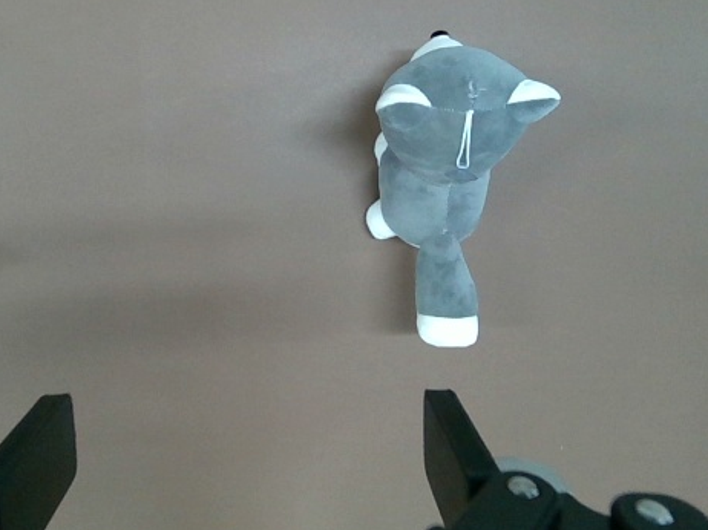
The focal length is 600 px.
end-effector offset to the husky plush located at [457, 106] (cm): right by 14.1, up by 8.5, forward by 29.4
